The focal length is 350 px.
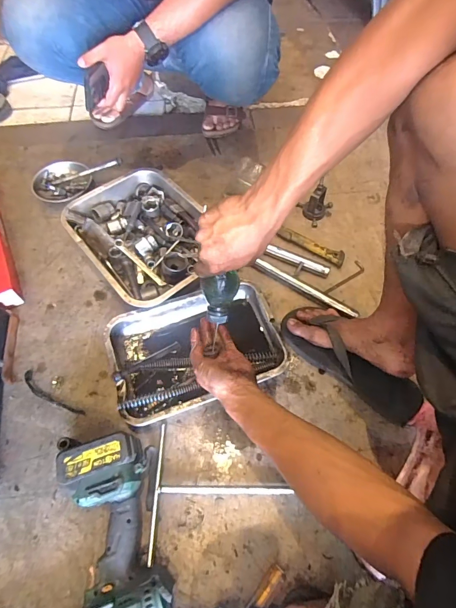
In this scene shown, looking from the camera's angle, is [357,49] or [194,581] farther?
[194,581]

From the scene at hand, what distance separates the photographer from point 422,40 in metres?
0.240

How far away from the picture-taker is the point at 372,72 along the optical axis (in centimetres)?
26.2

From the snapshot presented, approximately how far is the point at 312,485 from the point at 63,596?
0.428m

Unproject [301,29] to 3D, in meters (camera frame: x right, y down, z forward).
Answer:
(0.310, -1.149, 1.437)

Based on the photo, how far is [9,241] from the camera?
0.862 metres

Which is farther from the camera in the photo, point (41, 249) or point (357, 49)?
point (41, 249)

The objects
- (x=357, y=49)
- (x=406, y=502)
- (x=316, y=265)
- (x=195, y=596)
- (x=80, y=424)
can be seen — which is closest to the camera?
(x=357, y=49)

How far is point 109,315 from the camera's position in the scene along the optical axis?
28.95 inches

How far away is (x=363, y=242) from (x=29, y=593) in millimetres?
874

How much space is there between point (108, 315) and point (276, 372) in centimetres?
36.5

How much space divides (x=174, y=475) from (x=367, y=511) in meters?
0.364

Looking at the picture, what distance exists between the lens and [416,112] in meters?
0.261

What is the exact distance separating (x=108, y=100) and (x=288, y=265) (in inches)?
20.19

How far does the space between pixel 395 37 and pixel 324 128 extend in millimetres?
77

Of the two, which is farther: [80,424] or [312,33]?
[312,33]

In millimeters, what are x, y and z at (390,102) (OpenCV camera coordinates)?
(130, -162, 275)

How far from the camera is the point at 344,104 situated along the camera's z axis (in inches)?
11.12

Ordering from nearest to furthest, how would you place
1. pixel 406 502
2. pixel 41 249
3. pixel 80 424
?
1. pixel 406 502
2. pixel 80 424
3. pixel 41 249

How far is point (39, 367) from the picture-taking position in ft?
2.259

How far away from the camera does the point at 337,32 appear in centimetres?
144.4

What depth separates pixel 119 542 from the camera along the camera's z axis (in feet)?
1.632

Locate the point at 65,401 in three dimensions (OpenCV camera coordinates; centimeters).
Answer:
(-29.2, 17.5, 65.0)
